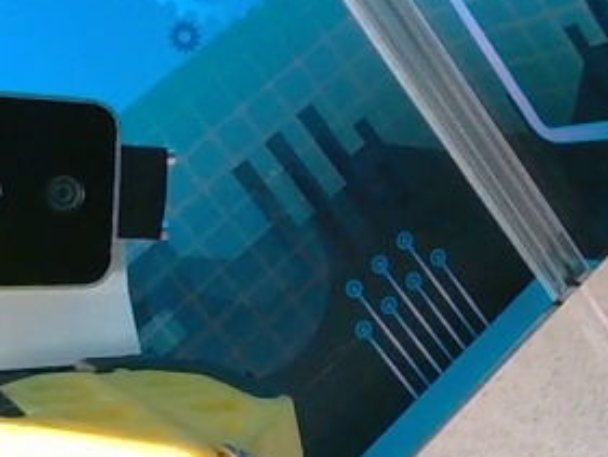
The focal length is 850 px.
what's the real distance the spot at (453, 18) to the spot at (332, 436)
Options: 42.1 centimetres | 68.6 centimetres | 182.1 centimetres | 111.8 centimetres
42.1 centimetres
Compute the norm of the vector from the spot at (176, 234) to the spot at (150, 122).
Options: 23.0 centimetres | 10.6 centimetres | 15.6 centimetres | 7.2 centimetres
10.6 centimetres
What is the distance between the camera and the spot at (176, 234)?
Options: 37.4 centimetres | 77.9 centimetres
77.9 centimetres
